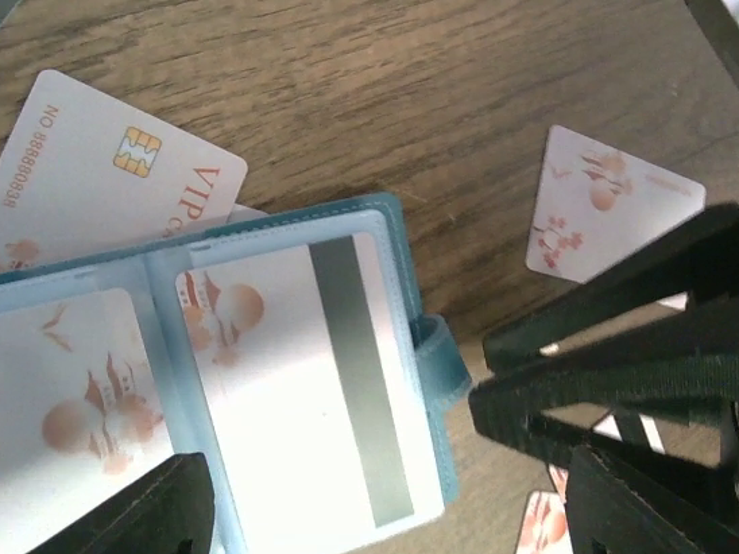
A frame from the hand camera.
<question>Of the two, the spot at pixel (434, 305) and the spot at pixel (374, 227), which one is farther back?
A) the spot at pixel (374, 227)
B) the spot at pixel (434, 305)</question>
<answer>B</answer>
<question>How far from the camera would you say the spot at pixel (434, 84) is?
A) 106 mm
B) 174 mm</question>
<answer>B</answer>
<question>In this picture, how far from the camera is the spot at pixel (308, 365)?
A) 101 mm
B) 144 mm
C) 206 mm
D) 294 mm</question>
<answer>B</answer>
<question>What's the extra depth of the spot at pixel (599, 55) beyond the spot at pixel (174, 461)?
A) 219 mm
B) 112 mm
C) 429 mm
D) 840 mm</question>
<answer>B</answer>
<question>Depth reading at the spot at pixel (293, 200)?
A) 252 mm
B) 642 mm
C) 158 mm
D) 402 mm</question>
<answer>C</answer>
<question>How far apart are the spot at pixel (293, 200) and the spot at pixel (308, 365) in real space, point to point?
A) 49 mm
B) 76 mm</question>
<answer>A</answer>
